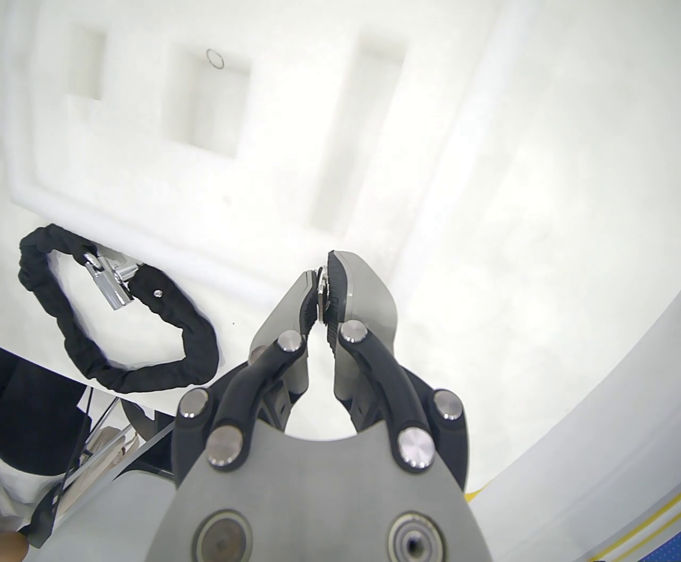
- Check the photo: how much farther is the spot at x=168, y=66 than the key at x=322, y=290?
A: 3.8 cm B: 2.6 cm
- A
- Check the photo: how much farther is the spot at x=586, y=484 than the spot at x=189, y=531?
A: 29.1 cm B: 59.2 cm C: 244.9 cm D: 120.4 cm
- D
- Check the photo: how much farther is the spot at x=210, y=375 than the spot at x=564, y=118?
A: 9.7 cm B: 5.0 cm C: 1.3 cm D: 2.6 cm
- A
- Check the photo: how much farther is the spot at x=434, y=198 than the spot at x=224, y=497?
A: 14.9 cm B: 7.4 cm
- A
